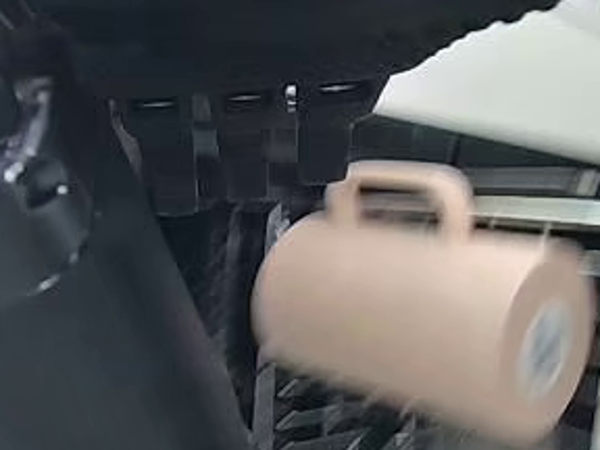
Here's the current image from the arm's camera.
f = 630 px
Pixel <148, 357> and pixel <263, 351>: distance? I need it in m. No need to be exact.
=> roughly 0.27 m
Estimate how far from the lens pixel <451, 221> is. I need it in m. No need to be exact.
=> roughly 0.32 m
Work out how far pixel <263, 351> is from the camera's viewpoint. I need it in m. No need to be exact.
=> roughly 0.34 m
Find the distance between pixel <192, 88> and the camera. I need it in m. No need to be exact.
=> roughly 0.08 m
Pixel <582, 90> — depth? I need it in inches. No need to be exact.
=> roughly 22 in
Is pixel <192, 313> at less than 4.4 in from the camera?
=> yes
